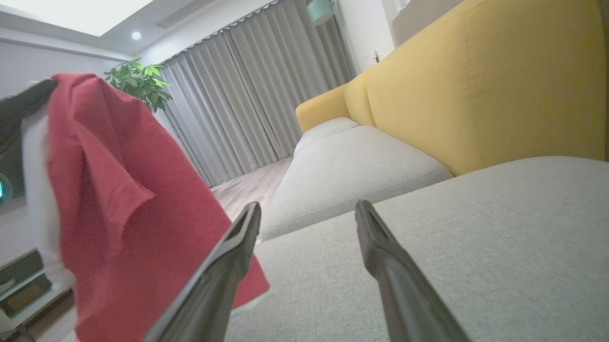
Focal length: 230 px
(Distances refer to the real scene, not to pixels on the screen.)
Distance (the spot at pixel (x=260, y=20), the spot at pixel (x=375, y=231)): 158.0 inches
which nearer the spot at pixel (x=552, y=115) vs the spot at pixel (x=260, y=20): the spot at pixel (x=552, y=115)
the spot at pixel (x=542, y=207)–the spot at pixel (x=410, y=93) distance: 23.3 inches
the spot at pixel (x=410, y=93) z distance from camera: 29.9 inches
line length the spot at pixel (x=552, y=115) to the spot at pixel (x=61, y=30): 156.9 inches
depth to the spot at pixel (x=542, y=207): 10.8 inches
depth at the spot at pixel (x=177, y=128): 149.6 inches
